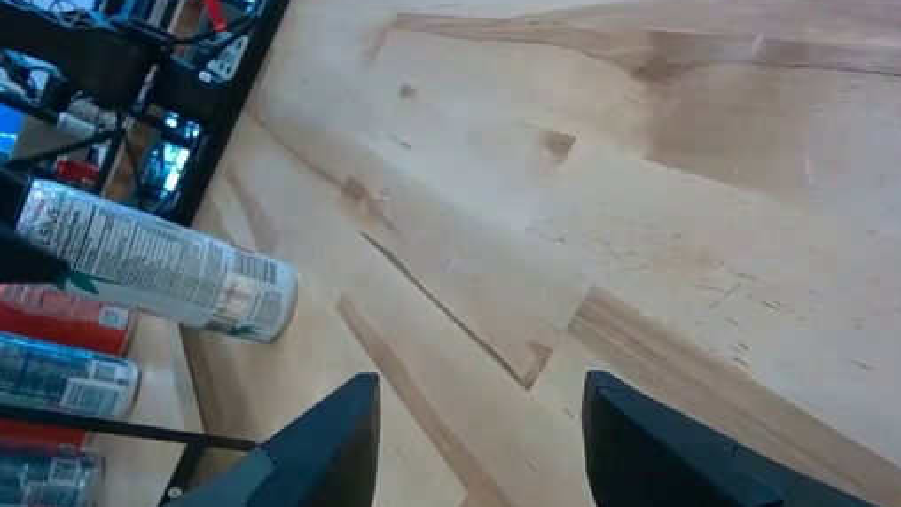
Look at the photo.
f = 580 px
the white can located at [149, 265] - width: 5.2 centimeters.
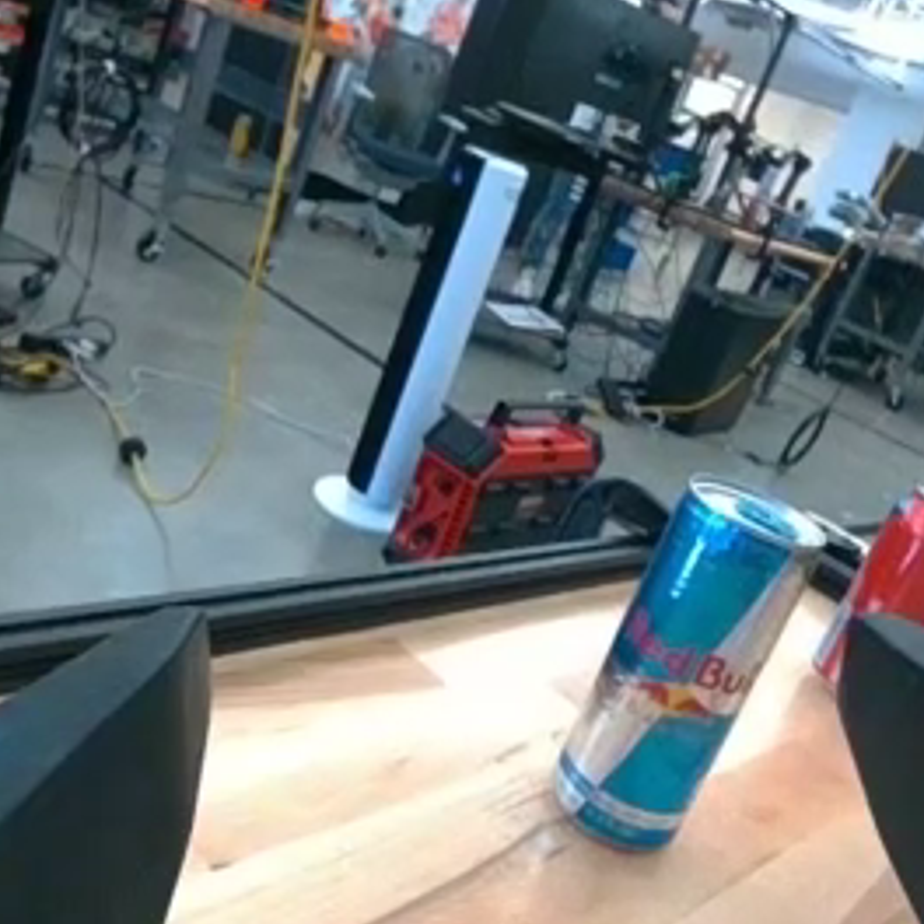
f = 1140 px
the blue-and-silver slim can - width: 4.8 centimeters.
